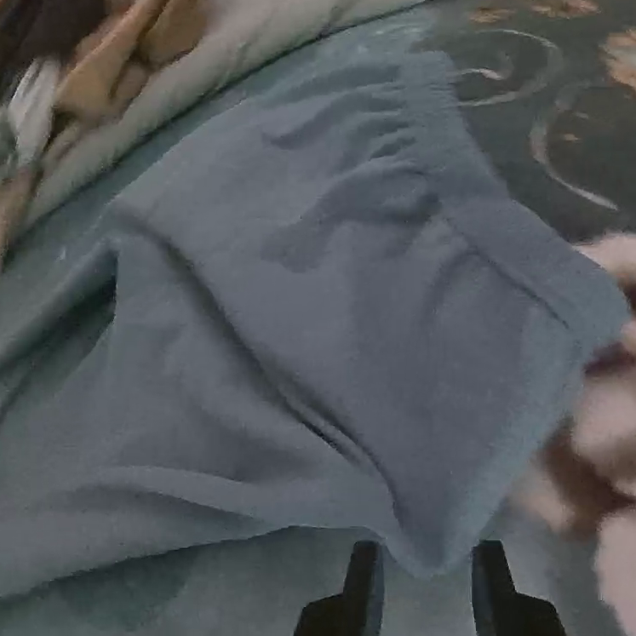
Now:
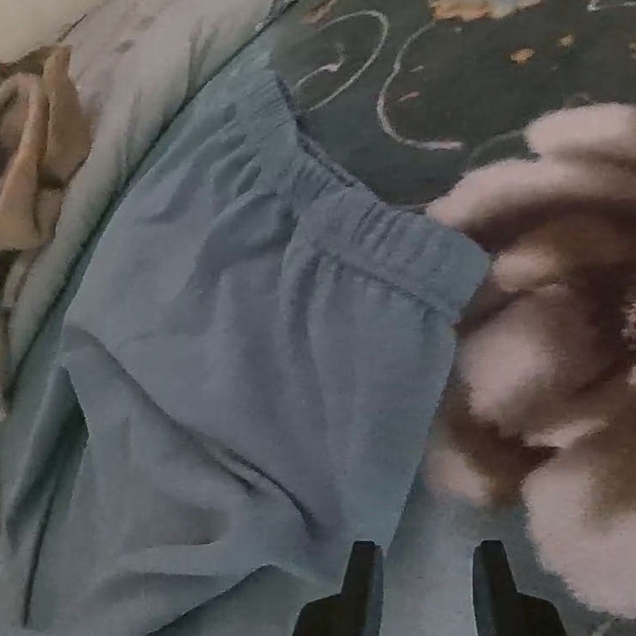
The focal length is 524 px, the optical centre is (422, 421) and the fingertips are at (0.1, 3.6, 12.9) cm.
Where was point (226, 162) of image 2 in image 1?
[372, 118]
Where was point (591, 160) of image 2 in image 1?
out of view
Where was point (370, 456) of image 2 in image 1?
[487, 458]
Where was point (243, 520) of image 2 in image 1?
[312, 474]
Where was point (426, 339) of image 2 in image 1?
[566, 369]
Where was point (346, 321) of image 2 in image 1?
[488, 325]
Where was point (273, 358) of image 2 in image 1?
[388, 328]
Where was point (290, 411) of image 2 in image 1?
[401, 386]
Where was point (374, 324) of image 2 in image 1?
[520, 338]
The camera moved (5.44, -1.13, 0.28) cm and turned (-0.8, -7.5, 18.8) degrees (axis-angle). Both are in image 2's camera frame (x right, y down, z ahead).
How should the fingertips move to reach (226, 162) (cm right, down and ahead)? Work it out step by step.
Match in image 1: (372, 118)
Lens distortion: too large to triangulate
Estimated depth ≈ 22.5 cm
Right of the camera ≈ -9.8 cm
Down from the camera ≈ -13.0 cm
Offset = (right, down, depth) - fingertips = (-9.8, -13.0, 22.5) - (0.1, 3.6, 12.9) = (-9.9, -16.6, 9.6) cm
Would the fingertips close on that exact spot? no
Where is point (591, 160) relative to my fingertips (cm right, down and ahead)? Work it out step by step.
Match in image 1: out of view, so can't triangulate
Estimated depth ≈ 14.8 cm
Right of the camera ≈ 5.5 cm
Down from the camera ≈ -8.5 cm
Offset = (right, down, depth) - fingertips = (5.5, -8.5, 14.8) - (0.1, 3.6, 12.9) = (5.4, -12.1, 1.9) cm
Would the fingertips close on that exact spot? no
